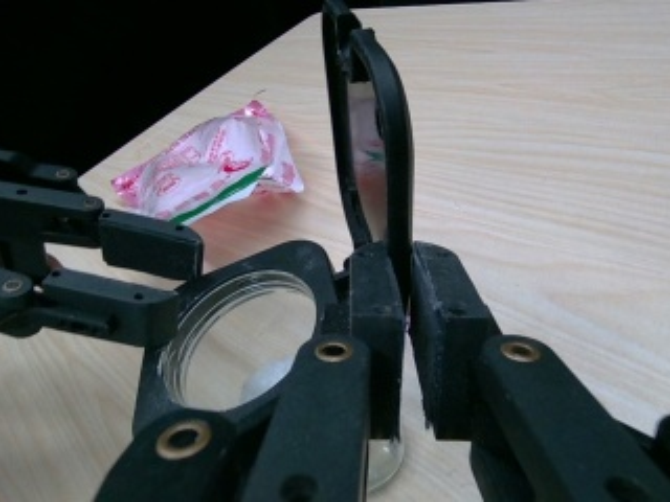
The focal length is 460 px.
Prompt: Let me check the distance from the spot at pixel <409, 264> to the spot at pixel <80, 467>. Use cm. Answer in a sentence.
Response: Going straight from the spot at pixel <409, 264> to the spot at pixel <80, 467> covers 23.4 cm.

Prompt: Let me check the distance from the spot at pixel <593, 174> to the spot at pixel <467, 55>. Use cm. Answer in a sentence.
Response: Going straight from the spot at pixel <593, 174> to the spot at pixel <467, 55> covers 21.6 cm.

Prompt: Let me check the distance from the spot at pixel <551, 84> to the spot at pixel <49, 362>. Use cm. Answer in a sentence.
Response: Going straight from the spot at pixel <551, 84> to the spot at pixel <49, 362> covers 41.4 cm.

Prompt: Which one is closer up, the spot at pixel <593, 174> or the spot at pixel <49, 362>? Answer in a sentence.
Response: Of the spot at pixel <593, 174> and the spot at pixel <49, 362>, the shallower in depth is the spot at pixel <593, 174>.

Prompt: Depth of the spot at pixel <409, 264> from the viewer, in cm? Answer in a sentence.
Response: The spot at pixel <409, 264> is at a depth of 9.9 cm.

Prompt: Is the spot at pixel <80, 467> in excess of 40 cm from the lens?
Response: no

